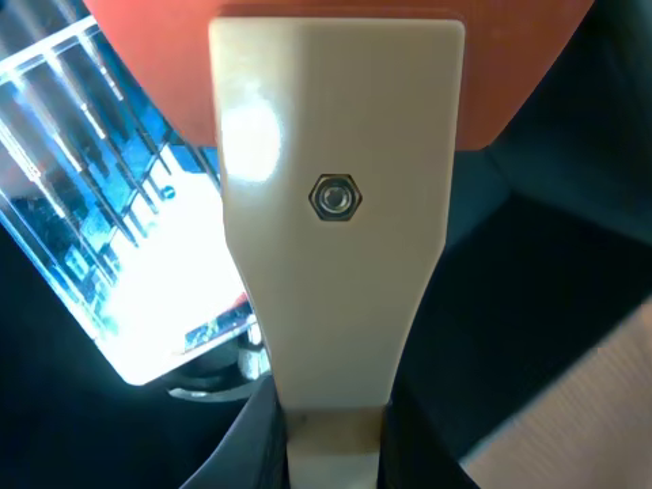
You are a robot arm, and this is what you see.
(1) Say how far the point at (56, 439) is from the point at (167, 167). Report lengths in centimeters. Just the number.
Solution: 12.4
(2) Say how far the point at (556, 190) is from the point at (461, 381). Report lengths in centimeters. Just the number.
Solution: 7.4
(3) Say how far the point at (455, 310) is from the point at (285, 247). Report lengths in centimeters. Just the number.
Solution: 11.7
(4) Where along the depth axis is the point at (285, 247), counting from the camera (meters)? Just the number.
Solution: 0.061
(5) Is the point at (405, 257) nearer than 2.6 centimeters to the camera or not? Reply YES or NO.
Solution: NO
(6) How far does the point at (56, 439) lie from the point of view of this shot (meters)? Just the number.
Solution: 0.170
